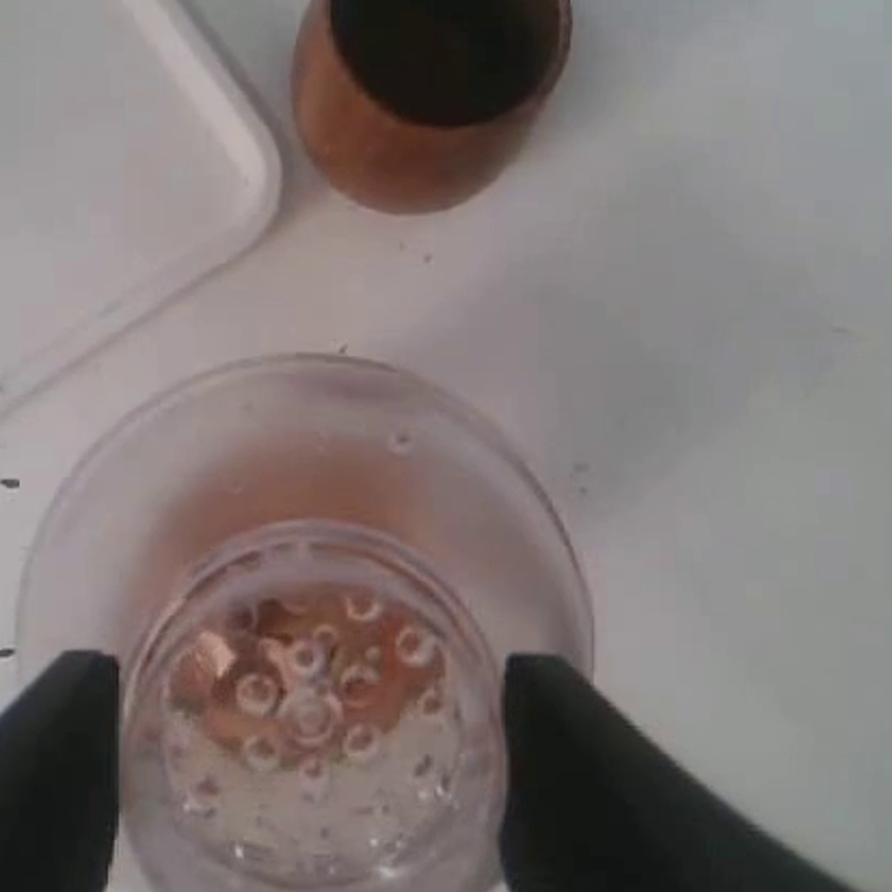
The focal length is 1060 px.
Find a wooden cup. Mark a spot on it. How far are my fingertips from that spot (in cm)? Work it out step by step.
Where the fingertips would meet: at (307, 713), depth ≈ 12.0 cm
Wooden cup: at (428, 65), depth ≈ 31.1 cm
Forward = object depth - fingertip depth = 31.1 - 12.0 = 19.1 cm
Right of the fingertips ≈ 3.8 cm
Down from the fingertips ≈ -13.8 cm
Total distance = √(forward² + right² + down²) = √(19.1² + 3.8² + (-13.8)²) = 23.9 cm
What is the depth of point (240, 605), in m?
0.116
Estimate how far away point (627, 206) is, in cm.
34.0
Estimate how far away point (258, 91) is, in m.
0.334
